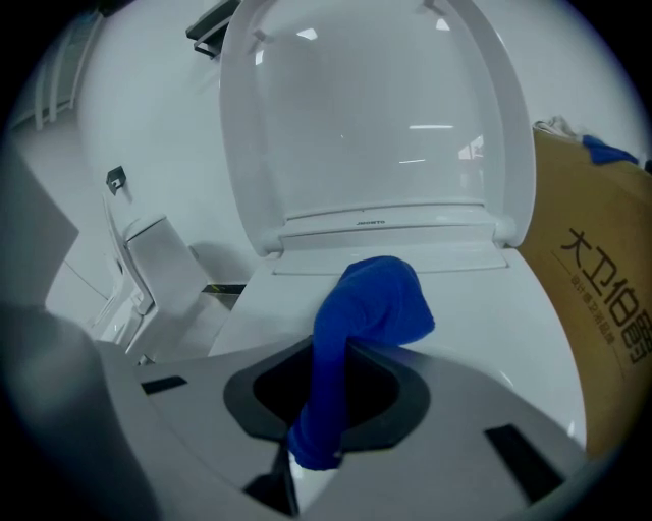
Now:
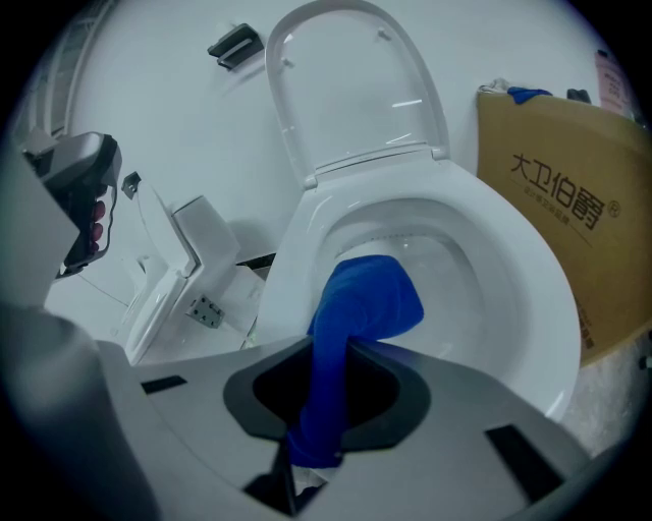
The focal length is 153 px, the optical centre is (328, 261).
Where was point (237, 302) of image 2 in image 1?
[203, 342]
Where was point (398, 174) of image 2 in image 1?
[429, 275]
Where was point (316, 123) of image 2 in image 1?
[292, 140]
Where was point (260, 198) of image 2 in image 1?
[236, 225]
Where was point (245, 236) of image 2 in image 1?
[220, 261]
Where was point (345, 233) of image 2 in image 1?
hidden
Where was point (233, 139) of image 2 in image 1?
[207, 149]
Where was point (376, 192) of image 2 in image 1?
hidden
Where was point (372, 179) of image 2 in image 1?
hidden
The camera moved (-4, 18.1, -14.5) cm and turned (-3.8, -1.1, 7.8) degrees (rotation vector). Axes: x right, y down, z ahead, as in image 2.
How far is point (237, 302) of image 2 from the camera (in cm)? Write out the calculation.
Match in image 1: (203, 342)
Lens distortion: too large to triangulate
Depth ≈ 70.4 cm
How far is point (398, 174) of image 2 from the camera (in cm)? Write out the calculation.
Match in image 1: (429, 275)
Lens distortion: too large to triangulate
Depth ≈ 29.4 cm
